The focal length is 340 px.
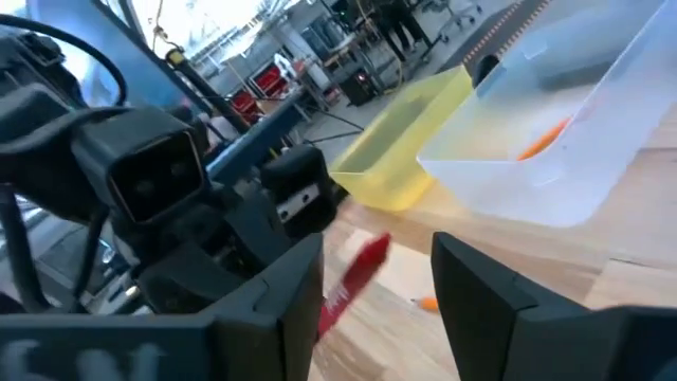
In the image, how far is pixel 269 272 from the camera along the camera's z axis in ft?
0.25

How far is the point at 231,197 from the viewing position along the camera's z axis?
203 millimetres

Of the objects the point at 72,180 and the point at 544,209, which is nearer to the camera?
the point at 72,180

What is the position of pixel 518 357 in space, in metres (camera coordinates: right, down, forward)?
(0.033, 0.031, 0.065)

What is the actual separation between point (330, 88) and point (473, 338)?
517.8 cm

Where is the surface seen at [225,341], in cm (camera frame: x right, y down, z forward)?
(-1.3, 1.7, 3.8)

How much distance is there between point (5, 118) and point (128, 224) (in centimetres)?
8.0

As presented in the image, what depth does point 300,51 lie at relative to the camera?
187.32 inches

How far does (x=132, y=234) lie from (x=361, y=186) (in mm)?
263

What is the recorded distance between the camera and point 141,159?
0.541 ft

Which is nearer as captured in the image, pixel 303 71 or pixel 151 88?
pixel 151 88

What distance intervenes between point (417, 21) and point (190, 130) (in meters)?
5.16

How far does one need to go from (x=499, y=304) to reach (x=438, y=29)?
5.69m

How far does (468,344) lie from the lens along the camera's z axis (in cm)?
8.6

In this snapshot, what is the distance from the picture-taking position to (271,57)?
15.477 feet

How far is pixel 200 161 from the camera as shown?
192 millimetres

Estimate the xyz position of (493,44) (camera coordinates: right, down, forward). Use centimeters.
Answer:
(148.8, -146.2, 337.2)

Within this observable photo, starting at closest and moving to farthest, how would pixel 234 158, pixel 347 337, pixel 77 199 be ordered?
pixel 77 199 → pixel 347 337 → pixel 234 158

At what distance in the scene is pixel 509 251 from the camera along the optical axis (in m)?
0.24

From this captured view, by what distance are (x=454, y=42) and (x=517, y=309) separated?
4.96 metres

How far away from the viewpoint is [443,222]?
319 millimetres

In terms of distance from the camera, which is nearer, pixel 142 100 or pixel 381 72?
pixel 142 100

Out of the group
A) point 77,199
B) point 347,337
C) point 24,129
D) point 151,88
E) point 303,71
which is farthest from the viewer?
point 303,71
